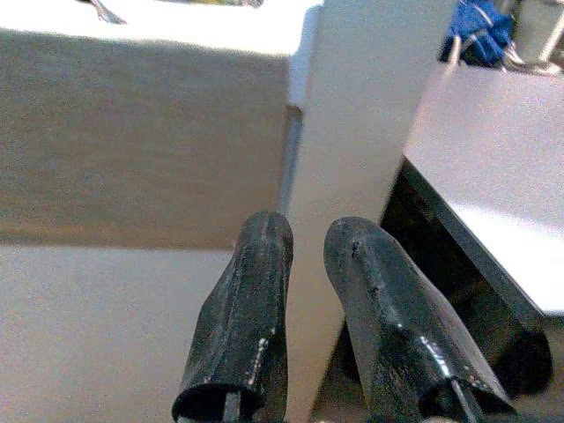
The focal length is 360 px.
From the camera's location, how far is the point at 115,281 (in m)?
0.377

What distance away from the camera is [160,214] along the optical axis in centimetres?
31.7

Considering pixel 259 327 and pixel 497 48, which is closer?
pixel 259 327

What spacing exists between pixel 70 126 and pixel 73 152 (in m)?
0.021

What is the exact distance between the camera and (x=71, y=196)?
0.971 ft

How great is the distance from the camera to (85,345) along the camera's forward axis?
437mm

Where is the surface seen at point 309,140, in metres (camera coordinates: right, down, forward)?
(0.025, -0.053, 0.291)

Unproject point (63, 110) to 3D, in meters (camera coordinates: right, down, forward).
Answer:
(-0.157, -0.068, 0.253)

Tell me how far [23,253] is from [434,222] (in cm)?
38.6

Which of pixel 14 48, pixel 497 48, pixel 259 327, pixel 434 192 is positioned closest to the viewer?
pixel 259 327

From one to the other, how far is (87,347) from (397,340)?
1.607 ft

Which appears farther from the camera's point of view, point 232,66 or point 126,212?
point 126,212

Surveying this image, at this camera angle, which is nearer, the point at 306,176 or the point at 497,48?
the point at 306,176

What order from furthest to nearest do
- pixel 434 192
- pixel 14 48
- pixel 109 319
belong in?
pixel 109 319 → pixel 434 192 → pixel 14 48

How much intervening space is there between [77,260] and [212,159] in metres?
0.191

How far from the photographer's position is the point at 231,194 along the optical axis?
31.1 centimetres

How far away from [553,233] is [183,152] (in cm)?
29.1

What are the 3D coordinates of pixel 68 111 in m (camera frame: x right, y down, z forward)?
(-0.154, -0.068, 0.254)

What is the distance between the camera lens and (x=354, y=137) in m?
0.294

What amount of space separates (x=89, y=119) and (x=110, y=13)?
94 millimetres

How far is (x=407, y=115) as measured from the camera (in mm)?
288

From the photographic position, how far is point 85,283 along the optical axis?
37.5cm

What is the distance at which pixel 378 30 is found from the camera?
24.7 cm
